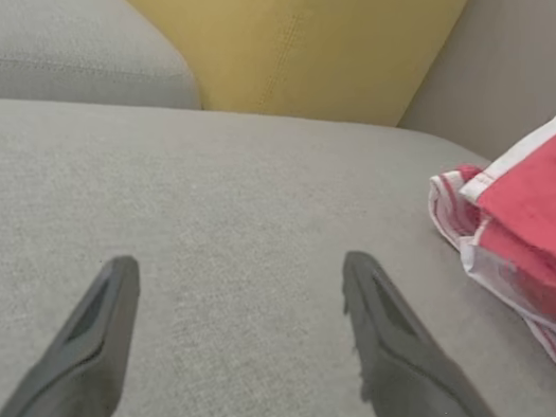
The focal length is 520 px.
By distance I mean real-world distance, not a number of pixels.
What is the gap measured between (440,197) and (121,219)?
221 millimetres

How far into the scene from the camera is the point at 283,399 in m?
0.199

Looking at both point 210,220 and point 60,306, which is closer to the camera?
point 60,306

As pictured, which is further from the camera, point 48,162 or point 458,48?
point 458,48

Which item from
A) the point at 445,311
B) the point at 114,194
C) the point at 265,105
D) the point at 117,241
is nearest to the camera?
the point at 117,241

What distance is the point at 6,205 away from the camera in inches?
9.01

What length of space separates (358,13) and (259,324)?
502 mm

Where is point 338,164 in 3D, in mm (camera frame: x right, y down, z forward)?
(48, -35, 425)

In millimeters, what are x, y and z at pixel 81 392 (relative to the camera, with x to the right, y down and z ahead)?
(-28, 27, 72)

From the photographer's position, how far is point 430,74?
82.0 cm

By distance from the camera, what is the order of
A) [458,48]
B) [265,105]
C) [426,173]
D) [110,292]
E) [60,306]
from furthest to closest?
[458,48]
[265,105]
[426,173]
[60,306]
[110,292]

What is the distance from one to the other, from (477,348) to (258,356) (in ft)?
0.434

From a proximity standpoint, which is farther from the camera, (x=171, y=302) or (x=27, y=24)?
(x=27, y=24)

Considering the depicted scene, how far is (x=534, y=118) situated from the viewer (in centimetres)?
72.1

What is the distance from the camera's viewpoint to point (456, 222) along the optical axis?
36.5 centimetres

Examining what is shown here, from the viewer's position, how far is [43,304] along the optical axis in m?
0.189

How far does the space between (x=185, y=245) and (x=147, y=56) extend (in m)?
0.415

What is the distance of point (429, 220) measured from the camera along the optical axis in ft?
1.271

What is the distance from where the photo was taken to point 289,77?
64.6 centimetres

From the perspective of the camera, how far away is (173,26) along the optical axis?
75.4cm

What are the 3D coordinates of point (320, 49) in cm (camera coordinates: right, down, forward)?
(5.0, -19.1, 63.4)

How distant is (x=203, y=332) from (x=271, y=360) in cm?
3.0

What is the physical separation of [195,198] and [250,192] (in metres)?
0.043
